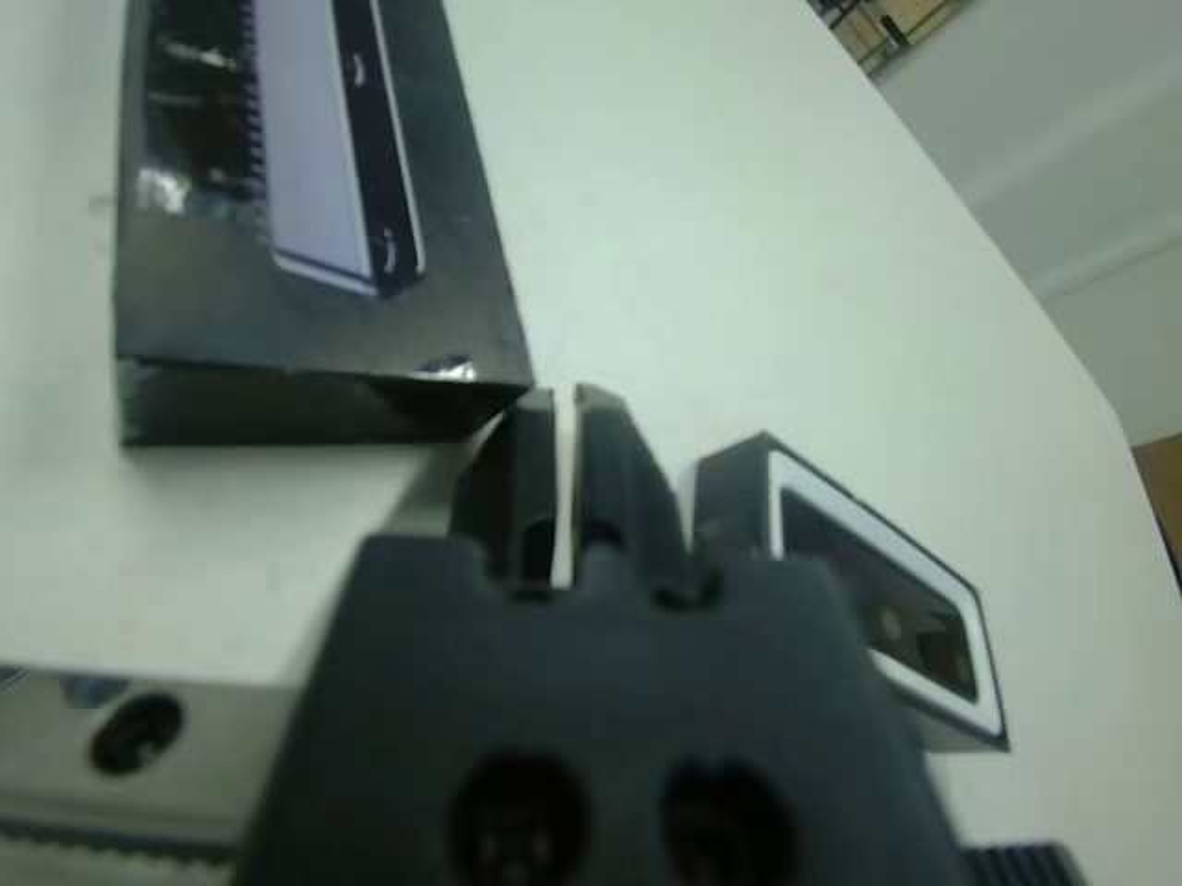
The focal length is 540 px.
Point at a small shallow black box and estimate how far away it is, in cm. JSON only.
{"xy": [314, 290], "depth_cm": 7.8}
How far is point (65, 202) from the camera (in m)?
0.08
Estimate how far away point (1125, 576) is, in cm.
39.4
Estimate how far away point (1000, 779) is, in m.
0.18
